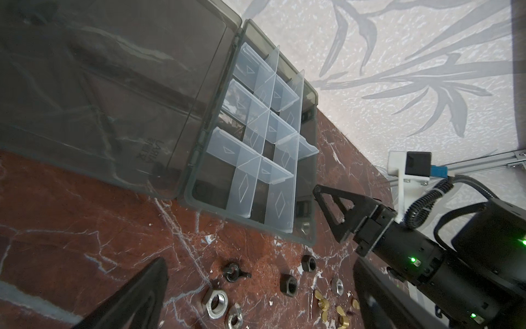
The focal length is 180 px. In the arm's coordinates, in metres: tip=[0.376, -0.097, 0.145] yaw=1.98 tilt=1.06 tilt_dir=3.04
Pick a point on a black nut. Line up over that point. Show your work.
Black nut: pixel (289, 282)
Where the gripper would land: (171, 260)
Offset right in the picture ≈ 0.169 m
Offset up in the picture ≈ -0.036 m
Picture right, in the arm's axes = (cos(yaw), sin(yaw)) = (cos(1.98), sin(1.98)) = (-0.398, 0.917)
Picture up, in the arm's axes = (-sin(yaw), cos(yaw)) = (-0.917, -0.398)
Move = offset right × picture right + offset up × picture up = 0.169 × (-0.398, 0.917) + (-0.036) × (-0.917, -0.398) = (-0.034, 0.169) m
New position = tip + move = (0.376, -0.097) + (-0.034, 0.169) = (0.342, 0.072) m
Length of the move = √((-0.034)² + 0.169²) = 0.172 m
Lined up before the move (within 0.02 m)? 0.172 ≥ 0.02, so no
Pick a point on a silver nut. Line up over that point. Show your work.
Silver nut: pixel (216, 299)
Where the gripper would land: (171, 260)
Offset right in the picture ≈ 0.055 m
Offset up in the picture ≈ -0.040 m
Picture right, in the arm's axes = (cos(yaw), sin(yaw)) = (cos(1.98), sin(1.98)) = (-0.398, 0.917)
Picture up, in the arm's axes = (-sin(yaw), cos(yaw)) = (-0.917, -0.398)
Move = offset right × picture right + offset up × picture up = 0.055 × (-0.398, 0.917) + (-0.040) × (-0.917, -0.398) = (0.015, 0.066) m
New position = tip + move = (0.376, -0.097) + (0.015, 0.066) = (0.391, -0.031) m
Length of the move = √(0.015² + 0.066²) = 0.068 m
Lined up before the move (within 0.02 m)? 0.068 ≥ 0.02, so no
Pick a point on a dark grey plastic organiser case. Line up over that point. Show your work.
Dark grey plastic organiser case: pixel (119, 77)
Where the gripper would land: (171, 260)
Offset right in the picture ≈ -0.084 m
Offset up in the picture ≈ 0.170 m
Picture right, in the arm's axes = (cos(yaw), sin(yaw)) = (cos(1.98), sin(1.98)) = (-0.398, 0.917)
Picture up, in the arm's axes = (-sin(yaw), cos(yaw)) = (-0.917, -0.398)
Move = offset right × picture right + offset up × picture up = -0.084 × (-0.398, 0.917) + 0.170 × (-0.917, -0.398) = (-0.122, -0.145) m
New position = tip + move = (0.376, -0.097) + (-0.122, -0.145) = (0.254, -0.242) m
Length of the move = √((-0.122)² + (-0.145)²) = 0.189 m
Lined up before the move (within 0.02 m)? 0.189 ≥ 0.02, so no
